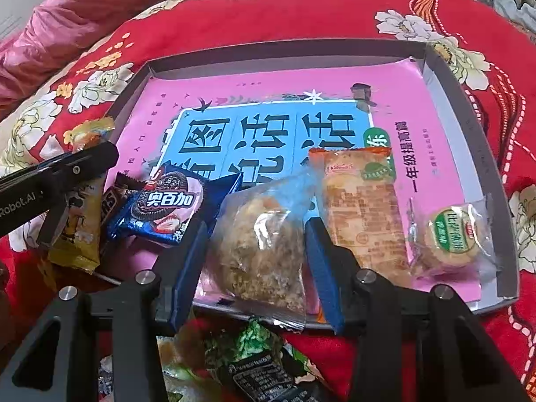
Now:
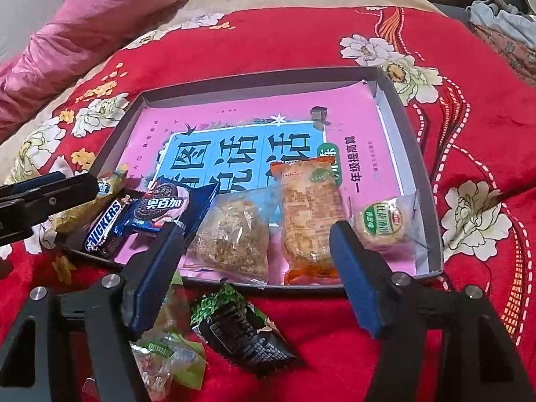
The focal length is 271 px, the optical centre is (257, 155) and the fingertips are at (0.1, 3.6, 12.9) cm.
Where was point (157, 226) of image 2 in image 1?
[160, 230]
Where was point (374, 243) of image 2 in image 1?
[445, 263]
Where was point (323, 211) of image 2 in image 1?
[378, 222]
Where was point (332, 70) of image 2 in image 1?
[375, 42]
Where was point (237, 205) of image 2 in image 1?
[265, 202]
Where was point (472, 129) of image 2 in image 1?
[530, 125]
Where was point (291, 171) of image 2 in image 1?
[337, 162]
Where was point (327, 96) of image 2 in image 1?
[369, 72]
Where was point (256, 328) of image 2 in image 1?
[295, 376]
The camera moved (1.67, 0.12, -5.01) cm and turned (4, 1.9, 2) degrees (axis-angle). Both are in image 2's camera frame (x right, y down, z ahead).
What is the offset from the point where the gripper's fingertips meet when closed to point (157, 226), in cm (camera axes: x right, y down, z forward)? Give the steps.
In image 1: (160, 230)
Lens distortion: small
With the camera's turn undone = (160, 230) rotated by (-4, -1.9, -2) degrees = (151, 256)
Shift in y = 256 - 226 = 30 px
Pixels from centre = 256 - 155 = 101 px
Depth = (focal length × move down - pixels from centre × move ahead) / shift = (271 × 0.12 - 101 × (-5.01)) / 30 = (32.52 - (-506.01)) / 30 = 538.53 / 30 = 18.0 cm
Right of the camera ≈ -7.2 cm
Down from the camera ≈ 5.1 cm
Offset = (right, down, depth) - fingertips = (-7.2, 5.1, 18.0) - (0.1, 3.6, 12.9) = (-7.3, 1.5, 5.1) cm
Would closing now pinch that exact spot? no
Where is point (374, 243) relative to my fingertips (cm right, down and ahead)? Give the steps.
In image 1: (445, 263)
Lens distortion: too large to triangulate
Estimated depth ≈ 14.7 cm
Right of the camera ≈ 7.0 cm
Down from the camera ≈ 5.3 cm
Offset = (right, down, depth) - fingertips = (7.0, 5.3, 14.7) - (0.1, 3.6, 12.9) = (6.9, 1.7, 1.8) cm
Would closing now pinch that exact spot? no
